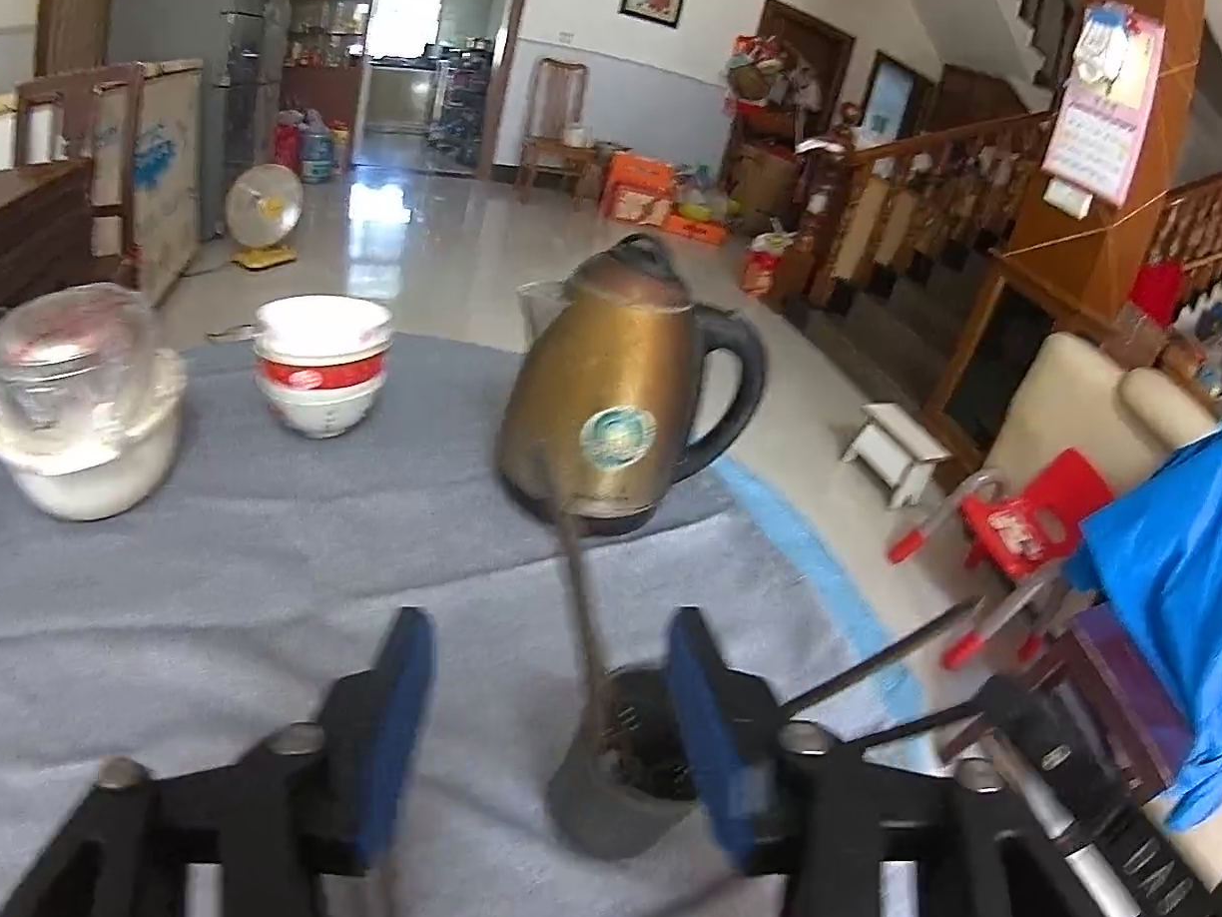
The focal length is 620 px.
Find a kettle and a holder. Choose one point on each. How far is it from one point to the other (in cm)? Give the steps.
Kettle: at (612, 398), depth ≈ 45.3 cm
Holder: at (623, 779), depth ≈ 26.1 cm
Offset in the image plane ≈ 19.8 cm
Depth offset = 45.3 - 26.1 = 19.2 cm
Total distance = √(offset in the image plane² + depth offset²) = √(19.8² + 19.2²) = 27.6 cm
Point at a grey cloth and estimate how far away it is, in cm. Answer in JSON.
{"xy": [197, 579], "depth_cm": 39.2}
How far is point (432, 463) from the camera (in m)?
0.55
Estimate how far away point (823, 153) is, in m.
2.59
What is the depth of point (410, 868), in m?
0.28
